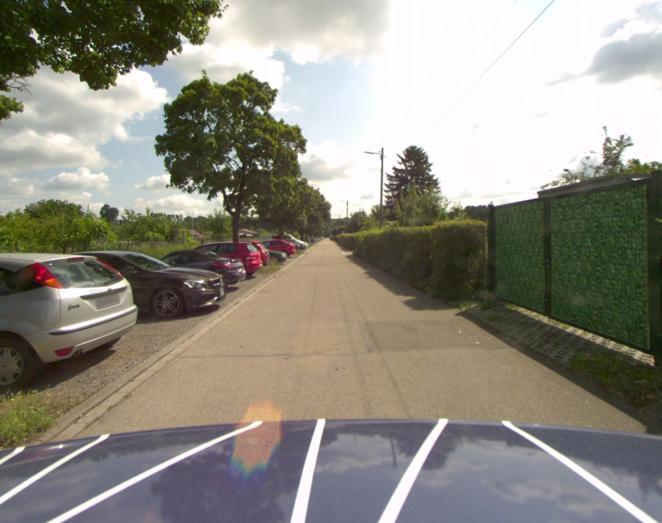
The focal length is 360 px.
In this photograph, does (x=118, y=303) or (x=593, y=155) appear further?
(x=593, y=155)

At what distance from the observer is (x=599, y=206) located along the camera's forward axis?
4.80 metres

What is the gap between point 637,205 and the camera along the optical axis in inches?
165

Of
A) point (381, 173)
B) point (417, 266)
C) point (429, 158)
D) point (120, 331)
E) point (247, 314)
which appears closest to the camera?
point (120, 331)

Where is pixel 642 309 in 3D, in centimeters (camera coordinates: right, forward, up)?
(358, 429, -54)

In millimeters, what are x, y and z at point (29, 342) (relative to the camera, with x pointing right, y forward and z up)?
(-3145, 3734, -837)

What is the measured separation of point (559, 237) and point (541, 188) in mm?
13018

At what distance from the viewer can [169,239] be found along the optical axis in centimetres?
2333

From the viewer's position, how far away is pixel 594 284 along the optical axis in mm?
5011

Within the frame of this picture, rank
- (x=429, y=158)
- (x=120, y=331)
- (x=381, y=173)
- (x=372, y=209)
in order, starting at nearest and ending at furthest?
(x=120, y=331)
(x=381, y=173)
(x=429, y=158)
(x=372, y=209)

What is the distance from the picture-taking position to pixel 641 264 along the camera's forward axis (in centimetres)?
426

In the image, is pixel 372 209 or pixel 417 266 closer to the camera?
pixel 417 266

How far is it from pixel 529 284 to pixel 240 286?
7.78m

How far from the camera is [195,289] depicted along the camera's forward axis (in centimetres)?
743

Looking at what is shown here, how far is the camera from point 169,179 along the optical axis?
48.6 ft

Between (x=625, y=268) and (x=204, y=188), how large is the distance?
60.1 ft

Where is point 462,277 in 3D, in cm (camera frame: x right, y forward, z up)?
(302, 844, -35)

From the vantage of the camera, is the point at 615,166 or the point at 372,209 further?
the point at 372,209

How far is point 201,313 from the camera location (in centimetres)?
740

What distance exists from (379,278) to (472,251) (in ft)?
18.3

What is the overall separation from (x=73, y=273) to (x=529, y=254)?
7.14m

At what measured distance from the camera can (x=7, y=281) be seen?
3921 mm

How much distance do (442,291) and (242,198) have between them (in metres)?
11.6
